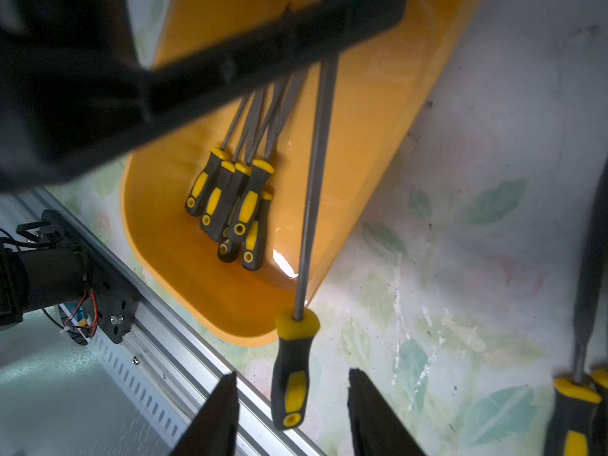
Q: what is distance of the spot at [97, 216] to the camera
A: ~0.288 m
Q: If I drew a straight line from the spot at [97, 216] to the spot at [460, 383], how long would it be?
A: ~0.384 m
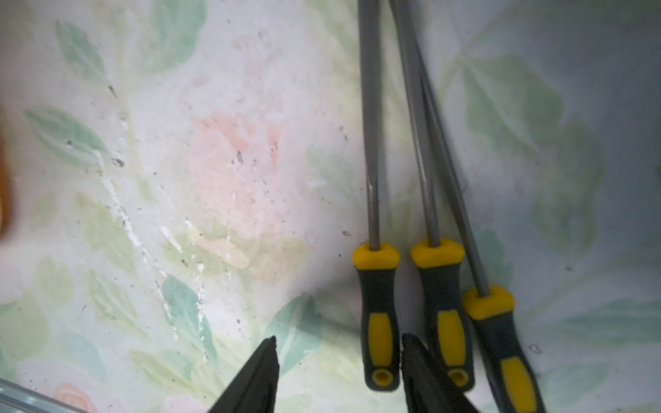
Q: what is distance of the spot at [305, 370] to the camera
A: ~0.115 m
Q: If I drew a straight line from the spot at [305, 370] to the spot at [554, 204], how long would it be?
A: ~0.123 m
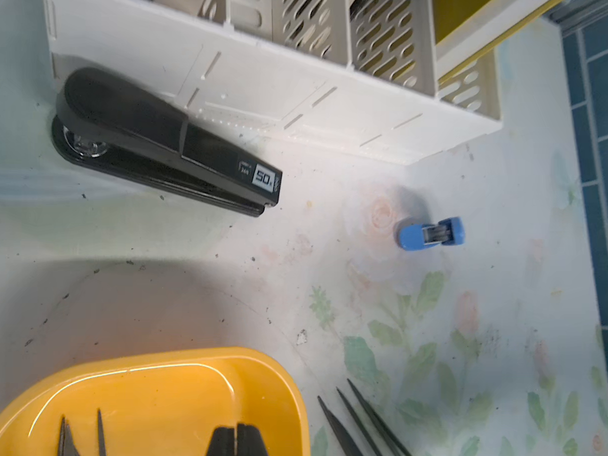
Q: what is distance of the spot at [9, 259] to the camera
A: ~0.165 m
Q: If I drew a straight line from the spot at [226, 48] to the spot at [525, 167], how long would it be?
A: ~0.499 m
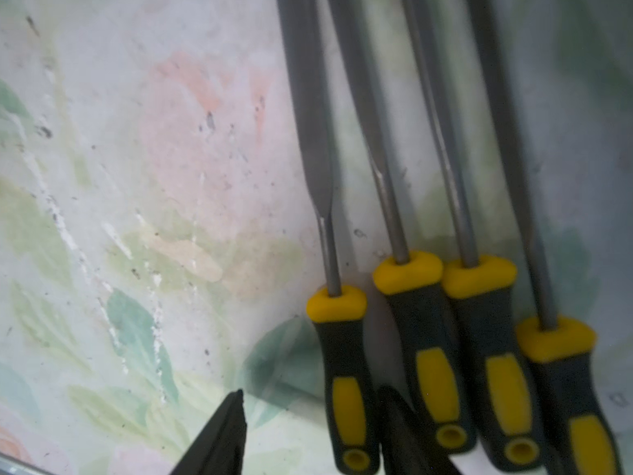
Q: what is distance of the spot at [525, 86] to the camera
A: ~0.065 m
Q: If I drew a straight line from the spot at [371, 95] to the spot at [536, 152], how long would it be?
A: ~0.041 m
